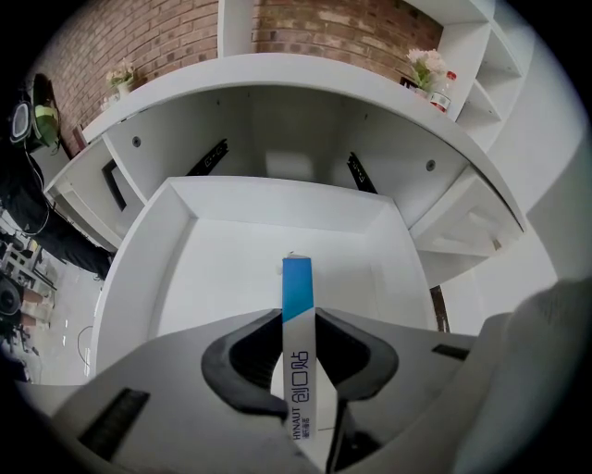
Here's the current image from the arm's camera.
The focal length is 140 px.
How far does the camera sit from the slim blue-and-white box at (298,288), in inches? Maybe 3.5 in.
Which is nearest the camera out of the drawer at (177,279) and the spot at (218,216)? the drawer at (177,279)
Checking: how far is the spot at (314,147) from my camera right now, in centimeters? That's 45.3 cm.
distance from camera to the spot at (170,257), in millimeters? 174 mm, roughly.
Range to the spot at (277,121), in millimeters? About 391 mm.
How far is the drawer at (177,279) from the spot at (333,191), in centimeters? Roughly 25.2 cm.
